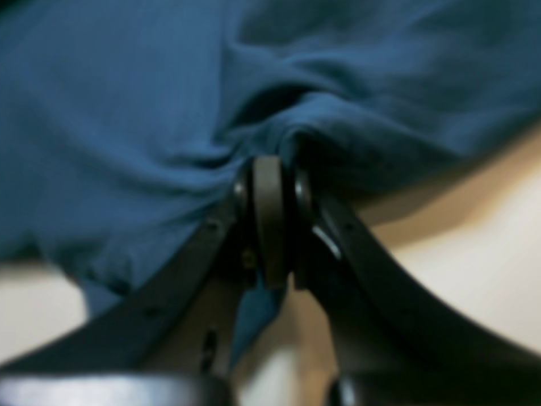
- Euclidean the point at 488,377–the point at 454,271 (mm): 90
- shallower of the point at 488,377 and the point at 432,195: point at 488,377
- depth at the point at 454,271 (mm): 116
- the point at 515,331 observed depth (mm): 105
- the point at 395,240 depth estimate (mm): 124
